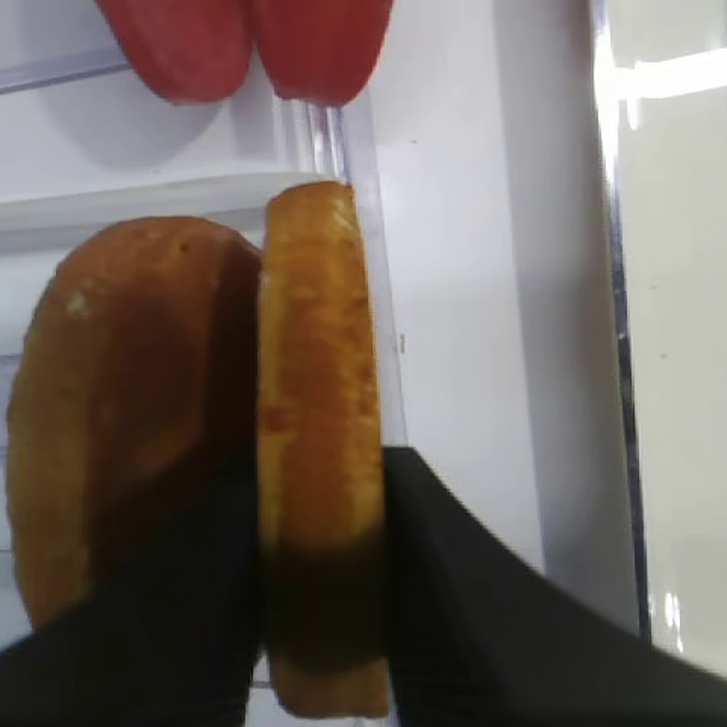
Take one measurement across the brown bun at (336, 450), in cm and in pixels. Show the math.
True span ~ 1.6 cm
Endpoints: (259, 452), (380, 449)
Span in the image = sqrt((380 - 259)**2 + (452 - 449)**2) = 121 px
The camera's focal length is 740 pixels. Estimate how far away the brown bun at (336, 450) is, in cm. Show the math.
Depth = focal length * true span / span in the image = 740 * 1.6 / 121 = 9.8 cm
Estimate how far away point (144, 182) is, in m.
0.208
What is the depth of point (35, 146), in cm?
21.5
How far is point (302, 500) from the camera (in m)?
0.096
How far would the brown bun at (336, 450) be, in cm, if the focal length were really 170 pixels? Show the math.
Depth = focal length * true span / span in the image = 170 * 1.6 / 121 = 2.2 cm
